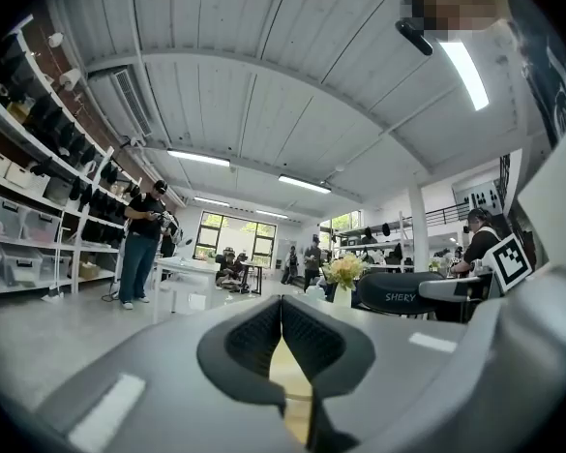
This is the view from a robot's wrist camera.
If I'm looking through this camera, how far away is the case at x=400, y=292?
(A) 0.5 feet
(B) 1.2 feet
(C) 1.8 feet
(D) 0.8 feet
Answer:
A
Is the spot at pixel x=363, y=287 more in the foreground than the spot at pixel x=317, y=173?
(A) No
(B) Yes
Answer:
B
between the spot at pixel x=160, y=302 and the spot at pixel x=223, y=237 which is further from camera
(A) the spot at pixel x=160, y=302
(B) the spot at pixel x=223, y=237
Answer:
B
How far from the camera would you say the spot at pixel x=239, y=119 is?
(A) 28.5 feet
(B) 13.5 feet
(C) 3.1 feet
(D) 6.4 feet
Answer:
D
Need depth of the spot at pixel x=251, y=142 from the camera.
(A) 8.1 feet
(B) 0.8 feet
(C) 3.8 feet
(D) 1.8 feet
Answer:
A
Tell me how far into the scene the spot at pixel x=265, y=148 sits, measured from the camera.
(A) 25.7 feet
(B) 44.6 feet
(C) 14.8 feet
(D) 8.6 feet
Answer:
D
